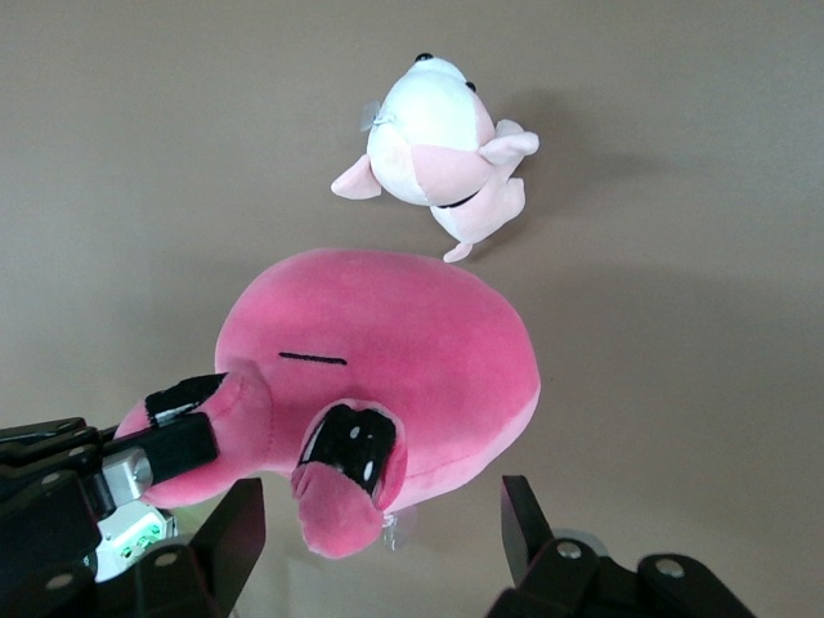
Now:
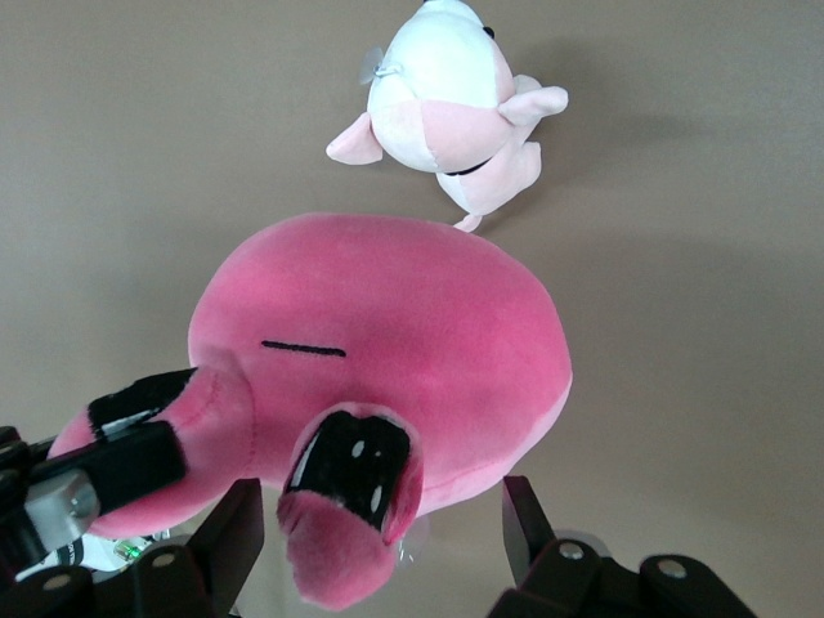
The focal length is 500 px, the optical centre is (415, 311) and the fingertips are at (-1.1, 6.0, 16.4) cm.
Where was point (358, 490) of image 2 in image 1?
[354, 462]
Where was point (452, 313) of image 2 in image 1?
[434, 331]
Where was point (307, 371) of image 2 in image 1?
[315, 376]
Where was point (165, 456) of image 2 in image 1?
[202, 441]
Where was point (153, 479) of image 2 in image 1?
[193, 459]
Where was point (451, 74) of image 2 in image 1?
[437, 122]
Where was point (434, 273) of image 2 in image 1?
[420, 299]
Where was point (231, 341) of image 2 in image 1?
[253, 353]
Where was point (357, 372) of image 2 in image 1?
[355, 377]
